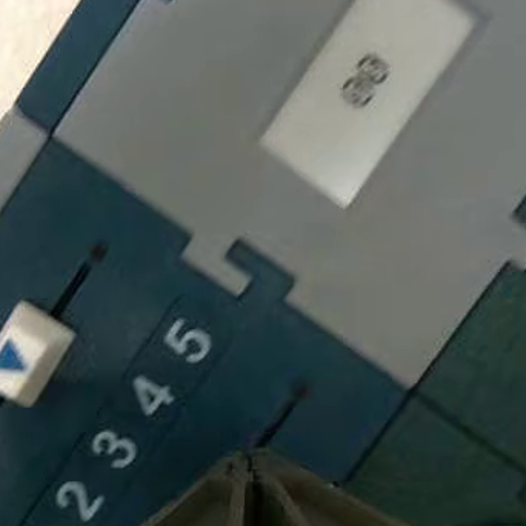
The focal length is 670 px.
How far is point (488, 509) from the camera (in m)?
0.16
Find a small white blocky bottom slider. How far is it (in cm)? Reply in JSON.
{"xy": [33, 342], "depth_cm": 13.4}
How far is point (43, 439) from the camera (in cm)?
15.2
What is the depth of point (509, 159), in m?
0.15
